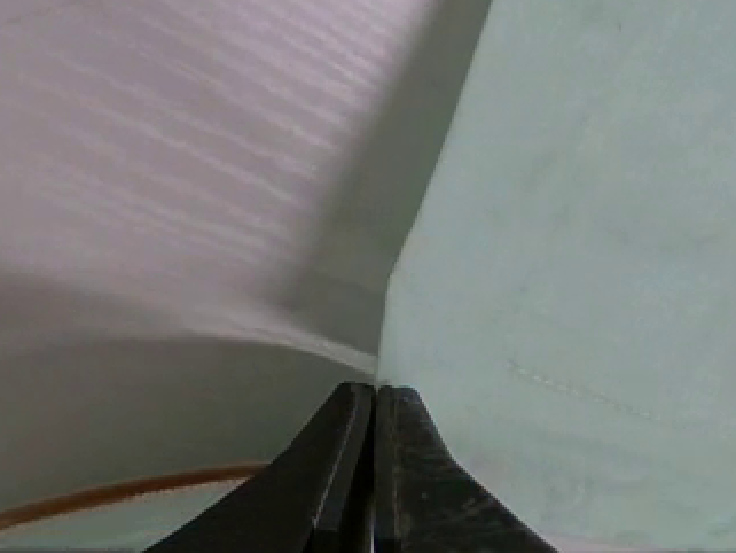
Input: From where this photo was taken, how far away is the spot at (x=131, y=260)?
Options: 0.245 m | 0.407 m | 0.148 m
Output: 0.148 m
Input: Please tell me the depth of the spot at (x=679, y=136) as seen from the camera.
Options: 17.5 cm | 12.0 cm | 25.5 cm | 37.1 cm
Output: 17.5 cm
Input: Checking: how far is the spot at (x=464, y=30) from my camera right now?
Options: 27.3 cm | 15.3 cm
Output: 15.3 cm
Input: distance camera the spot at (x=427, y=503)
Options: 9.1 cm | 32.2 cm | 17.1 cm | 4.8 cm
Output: 9.1 cm
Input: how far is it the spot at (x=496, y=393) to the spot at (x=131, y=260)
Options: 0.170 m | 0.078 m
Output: 0.078 m
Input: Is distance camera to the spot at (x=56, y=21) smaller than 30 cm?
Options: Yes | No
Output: Yes
